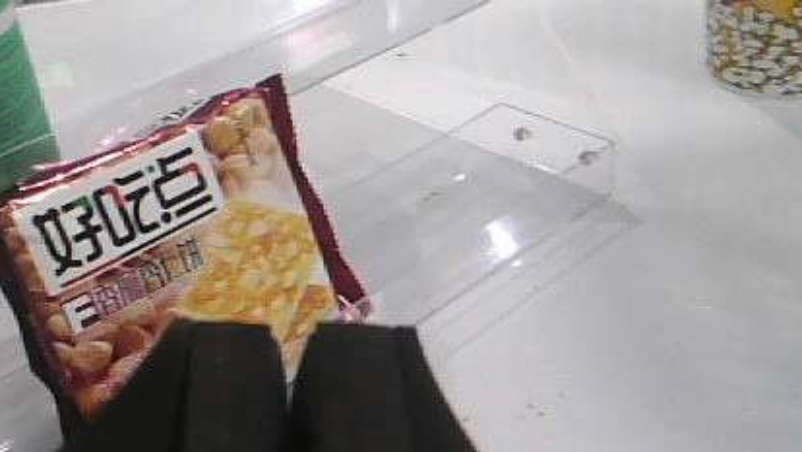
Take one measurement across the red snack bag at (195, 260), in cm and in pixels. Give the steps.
True span ≈ 13.5 cm
Edge pixels: (23, 333), (321, 207)
Apparent span = √((321 − 23)² + (333 − 207)²) = 324 px
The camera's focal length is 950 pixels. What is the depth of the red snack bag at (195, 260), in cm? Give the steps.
Distance from the camera = focal length × true span ÷ apparent span = 950 × 13.5 ÷ 324 = 39.6 cm
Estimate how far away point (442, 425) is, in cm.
9.4
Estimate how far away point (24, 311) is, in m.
0.347
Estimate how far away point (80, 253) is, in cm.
35.0
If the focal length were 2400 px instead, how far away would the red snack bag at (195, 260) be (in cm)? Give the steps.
Distance from the camera = focal length × true span ÷ apparent span = 2400 × 13.5 ÷ 324 = 100.0 cm
